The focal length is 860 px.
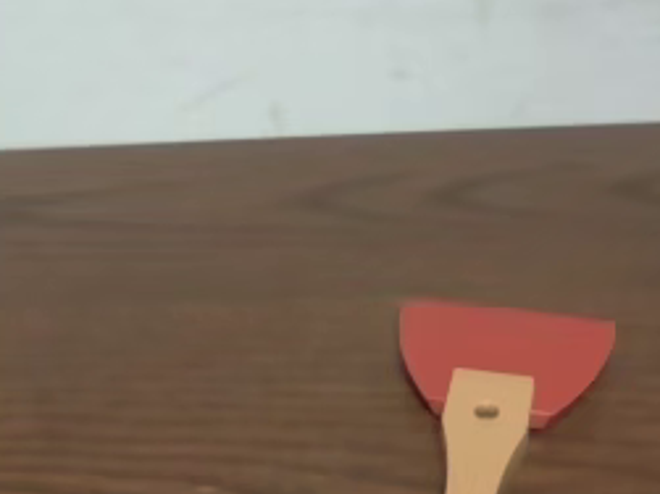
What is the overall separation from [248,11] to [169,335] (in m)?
0.260

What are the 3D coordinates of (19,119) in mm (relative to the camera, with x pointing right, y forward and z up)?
(-226, 629, 92)

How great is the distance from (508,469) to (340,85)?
359mm

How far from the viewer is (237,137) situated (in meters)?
0.627

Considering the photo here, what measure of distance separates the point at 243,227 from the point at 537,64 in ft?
0.784

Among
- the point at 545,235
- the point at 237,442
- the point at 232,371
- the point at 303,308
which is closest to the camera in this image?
the point at 237,442

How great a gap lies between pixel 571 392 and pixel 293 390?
12.0cm

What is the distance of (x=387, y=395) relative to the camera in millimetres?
371

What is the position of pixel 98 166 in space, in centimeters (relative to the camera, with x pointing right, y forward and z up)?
(-16.1, 60.2, 5.5)

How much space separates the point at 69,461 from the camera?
0.348 meters

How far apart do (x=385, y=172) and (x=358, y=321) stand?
0.168 m

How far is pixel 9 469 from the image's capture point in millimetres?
348

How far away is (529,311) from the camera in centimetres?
41.9

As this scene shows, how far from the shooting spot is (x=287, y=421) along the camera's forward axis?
362 mm

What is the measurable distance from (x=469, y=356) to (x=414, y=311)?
0.043 m

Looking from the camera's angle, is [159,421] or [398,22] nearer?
[159,421]

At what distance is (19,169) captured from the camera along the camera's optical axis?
0.606 metres

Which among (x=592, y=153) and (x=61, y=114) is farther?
(x=61, y=114)

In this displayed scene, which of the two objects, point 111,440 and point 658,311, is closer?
point 111,440

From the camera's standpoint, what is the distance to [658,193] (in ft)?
1.697

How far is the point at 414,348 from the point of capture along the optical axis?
37.7cm

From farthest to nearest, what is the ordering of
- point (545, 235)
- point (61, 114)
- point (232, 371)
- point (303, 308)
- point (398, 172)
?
point (61, 114) > point (398, 172) > point (545, 235) > point (303, 308) > point (232, 371)

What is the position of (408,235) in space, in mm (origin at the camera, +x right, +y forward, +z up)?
(46, 492, 6)
